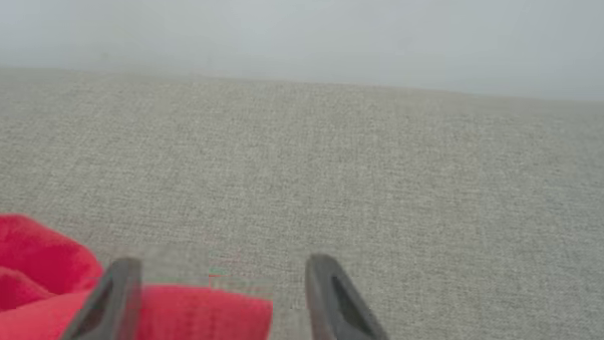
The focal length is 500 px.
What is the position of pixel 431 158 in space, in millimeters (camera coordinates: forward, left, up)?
(253, -62, 4)

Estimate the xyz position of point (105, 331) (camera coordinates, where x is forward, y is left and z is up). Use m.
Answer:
(0.081, 0.035, -0.028)

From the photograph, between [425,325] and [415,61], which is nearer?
[425,325]

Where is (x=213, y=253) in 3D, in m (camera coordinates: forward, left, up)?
(0.196, 0.036, -0.033)

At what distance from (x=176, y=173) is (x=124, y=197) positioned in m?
0.028

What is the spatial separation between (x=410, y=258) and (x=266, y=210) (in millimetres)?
64

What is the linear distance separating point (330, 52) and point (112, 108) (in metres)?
0.220

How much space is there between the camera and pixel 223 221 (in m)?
0.210

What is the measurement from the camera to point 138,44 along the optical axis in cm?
45.7

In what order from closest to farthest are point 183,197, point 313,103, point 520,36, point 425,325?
point 425,325
point 183,197
point 313,103
point 520,36

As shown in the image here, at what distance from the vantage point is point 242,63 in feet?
1.510

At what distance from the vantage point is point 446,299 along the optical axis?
186mm

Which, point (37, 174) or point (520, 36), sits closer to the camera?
point (37, 174)

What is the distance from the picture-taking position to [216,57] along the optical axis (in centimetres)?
45.9

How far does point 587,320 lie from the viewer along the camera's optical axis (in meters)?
0.182

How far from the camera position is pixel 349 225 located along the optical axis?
8.36 inches

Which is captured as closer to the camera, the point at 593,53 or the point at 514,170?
the point at 514,170

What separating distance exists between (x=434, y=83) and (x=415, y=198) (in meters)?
0.253

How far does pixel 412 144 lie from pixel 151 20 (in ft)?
0.935

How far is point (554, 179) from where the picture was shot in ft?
0.809

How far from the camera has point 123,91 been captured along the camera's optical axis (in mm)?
304

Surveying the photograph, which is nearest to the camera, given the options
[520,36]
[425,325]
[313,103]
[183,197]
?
[425,325]

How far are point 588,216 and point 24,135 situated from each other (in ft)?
0.903
